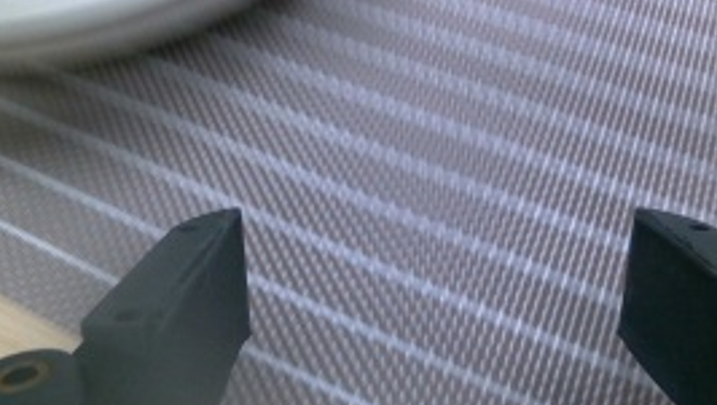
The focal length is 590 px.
> Which object lies further away from the lens, the point at <167, 1> or the point at <702, 65>? Answer in JSON.
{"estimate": "point at <702, 65>"}
> What's the depth of the point at <452, 250> in this frame, in centimetres? Answer in JSON.
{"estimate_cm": 12.0}
> Where along the depth axis is the point at <377, 320>, counting from the camera, in centimetres? Answer in JSON.
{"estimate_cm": 11.4}
> I'd like the distance from the camera to the point at <304, 229>. Measure in centimetres. Answer in JSON.
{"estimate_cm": 12.5}
> what depth is the point at <84, 363> at
Measure in centimetres. Answer in JSON.
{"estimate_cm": 6.3}
